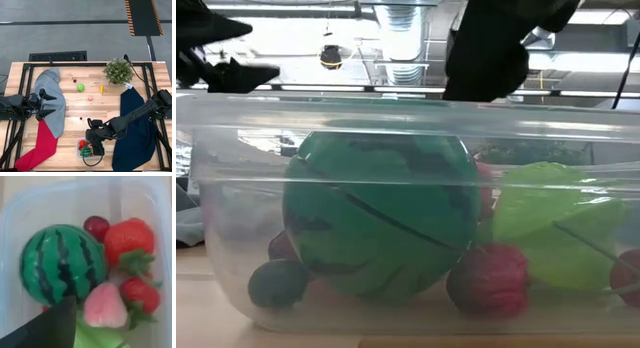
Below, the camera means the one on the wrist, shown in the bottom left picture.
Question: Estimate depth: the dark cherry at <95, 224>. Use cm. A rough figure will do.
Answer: 18

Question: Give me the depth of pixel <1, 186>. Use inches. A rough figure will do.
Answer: 10

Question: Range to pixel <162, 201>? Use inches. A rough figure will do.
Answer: 6

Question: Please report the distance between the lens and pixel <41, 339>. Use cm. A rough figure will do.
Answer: 7

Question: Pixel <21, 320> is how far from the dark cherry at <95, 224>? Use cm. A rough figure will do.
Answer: 11

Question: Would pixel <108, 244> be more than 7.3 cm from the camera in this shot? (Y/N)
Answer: Y

